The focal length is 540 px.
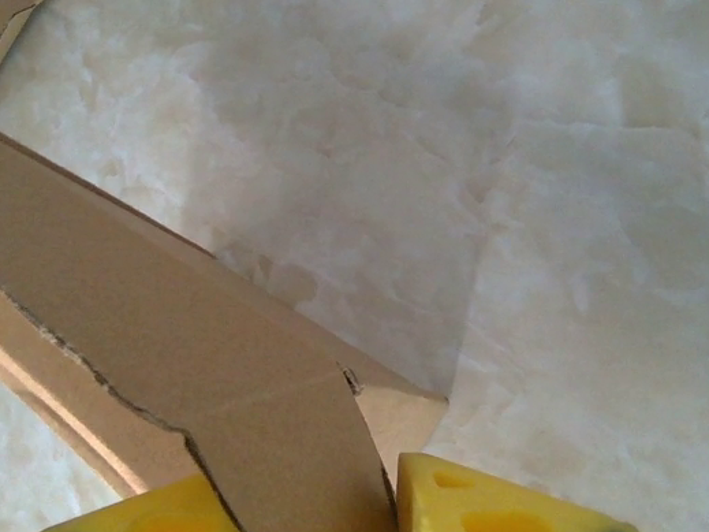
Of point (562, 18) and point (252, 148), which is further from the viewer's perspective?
point (252, 148)

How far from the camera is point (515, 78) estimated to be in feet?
0.909

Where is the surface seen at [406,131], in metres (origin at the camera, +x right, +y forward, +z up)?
(0.027, 0.287, 0.071)

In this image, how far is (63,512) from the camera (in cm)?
28.5

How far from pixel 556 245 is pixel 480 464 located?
0.342ft

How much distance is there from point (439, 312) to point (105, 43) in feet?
0.990

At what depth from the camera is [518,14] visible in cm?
28.6

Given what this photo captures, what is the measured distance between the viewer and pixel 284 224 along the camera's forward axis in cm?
29.3

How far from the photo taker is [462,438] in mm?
239

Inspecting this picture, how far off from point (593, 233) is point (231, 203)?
19.0 centimetres

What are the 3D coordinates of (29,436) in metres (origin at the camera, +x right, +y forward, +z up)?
(-0.191, 0.304, -0.100)

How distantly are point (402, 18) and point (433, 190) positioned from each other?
0.352 feet

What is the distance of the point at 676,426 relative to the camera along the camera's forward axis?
0.218 metres

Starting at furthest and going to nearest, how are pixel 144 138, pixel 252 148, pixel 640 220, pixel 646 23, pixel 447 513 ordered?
pixel 144 138, pixel 252 148, pixel 646 23, pixel 640 220, pixel 447 513

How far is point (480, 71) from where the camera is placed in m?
0.284

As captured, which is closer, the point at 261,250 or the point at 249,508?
the point at 249,508

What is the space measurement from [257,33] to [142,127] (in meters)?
0.094

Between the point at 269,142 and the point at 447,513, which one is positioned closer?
the point at 447,513

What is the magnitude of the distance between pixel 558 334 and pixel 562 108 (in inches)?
4.36

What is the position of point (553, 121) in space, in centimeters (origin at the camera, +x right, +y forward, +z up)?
(9.7, 26.6, 7.1)

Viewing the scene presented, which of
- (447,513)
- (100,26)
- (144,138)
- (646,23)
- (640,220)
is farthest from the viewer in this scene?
(100,26)

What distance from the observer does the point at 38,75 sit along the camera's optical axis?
38.3 centimetres

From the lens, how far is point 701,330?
22.5cm
